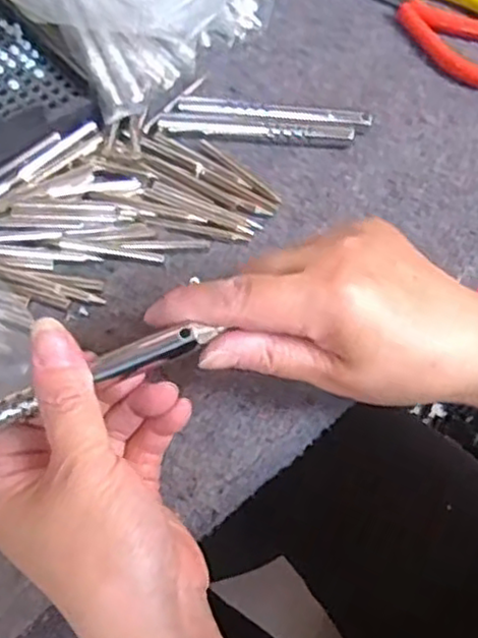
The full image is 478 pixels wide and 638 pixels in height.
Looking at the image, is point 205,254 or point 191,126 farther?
point 191,126

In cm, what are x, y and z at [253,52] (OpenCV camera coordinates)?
(1.1, -15.8, 47.1)

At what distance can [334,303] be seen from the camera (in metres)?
0.259

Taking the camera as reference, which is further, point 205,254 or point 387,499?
point 387,499

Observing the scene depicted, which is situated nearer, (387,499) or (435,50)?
(435,50)

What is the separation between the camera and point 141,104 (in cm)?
42.1

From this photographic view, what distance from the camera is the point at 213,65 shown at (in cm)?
46.1

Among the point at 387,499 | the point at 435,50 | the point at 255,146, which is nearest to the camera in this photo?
the point at 255,146

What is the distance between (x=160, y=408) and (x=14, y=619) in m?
0.109

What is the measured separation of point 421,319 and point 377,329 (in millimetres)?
22

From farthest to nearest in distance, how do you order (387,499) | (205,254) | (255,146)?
(387,499), (255,146), (205,254)

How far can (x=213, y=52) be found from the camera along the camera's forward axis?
0.464 metres

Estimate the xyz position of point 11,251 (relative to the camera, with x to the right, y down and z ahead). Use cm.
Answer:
(-11.4, -3.0, 36.9)

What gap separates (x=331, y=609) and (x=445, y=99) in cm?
37.2

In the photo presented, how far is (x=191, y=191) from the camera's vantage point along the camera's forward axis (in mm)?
399

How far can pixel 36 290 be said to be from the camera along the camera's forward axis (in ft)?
1.176

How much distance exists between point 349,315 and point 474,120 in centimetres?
24.2

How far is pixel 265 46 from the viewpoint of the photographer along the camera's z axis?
0.474 meters

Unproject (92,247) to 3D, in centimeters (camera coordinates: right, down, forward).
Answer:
(-7.5, -3.3, 37.5)

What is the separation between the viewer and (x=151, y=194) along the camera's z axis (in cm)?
39.4

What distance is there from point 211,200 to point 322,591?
12.60 inches

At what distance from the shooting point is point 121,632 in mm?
217

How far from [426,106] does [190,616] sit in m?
0.344
